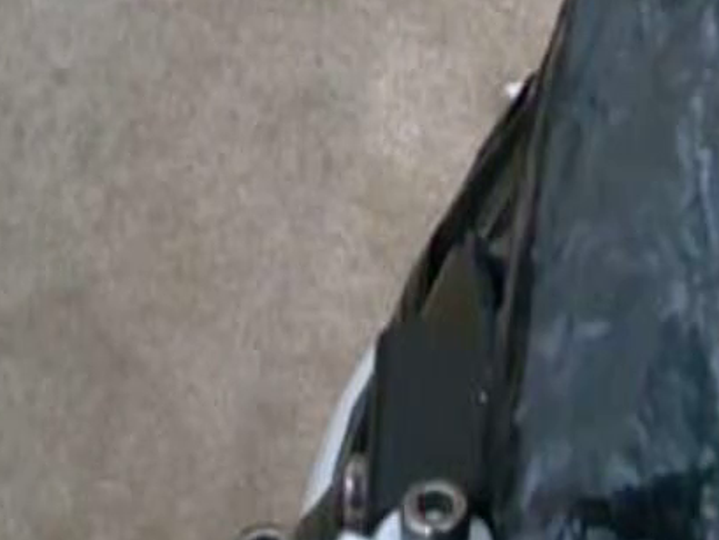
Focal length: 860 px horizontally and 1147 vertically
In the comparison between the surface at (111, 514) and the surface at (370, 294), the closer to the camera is the surface at (111, 514).
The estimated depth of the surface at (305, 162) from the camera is 67 cm.
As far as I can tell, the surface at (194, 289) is 60 cm from the camera.
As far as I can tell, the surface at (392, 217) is 67 cm from the camera.
